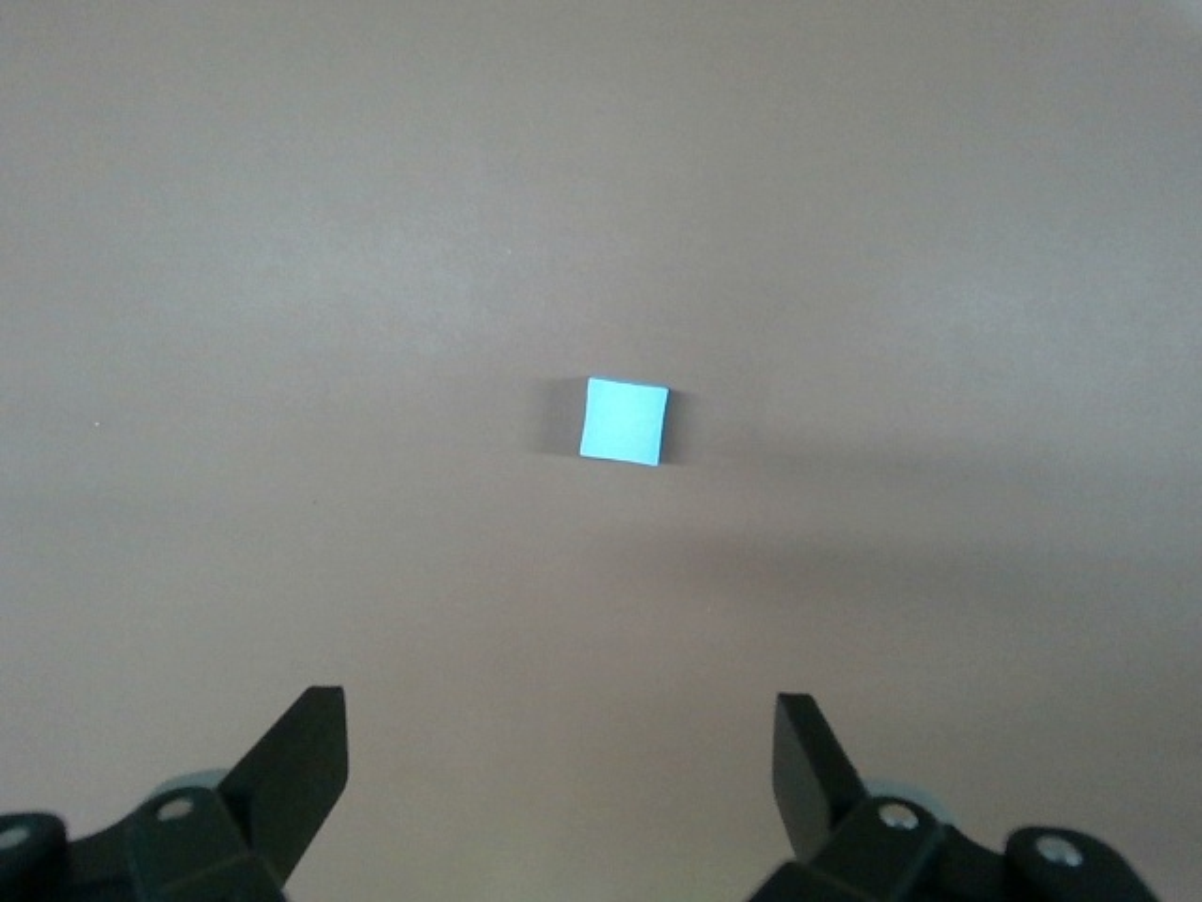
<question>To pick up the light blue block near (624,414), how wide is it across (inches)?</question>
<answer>About 2 inches.</answer>
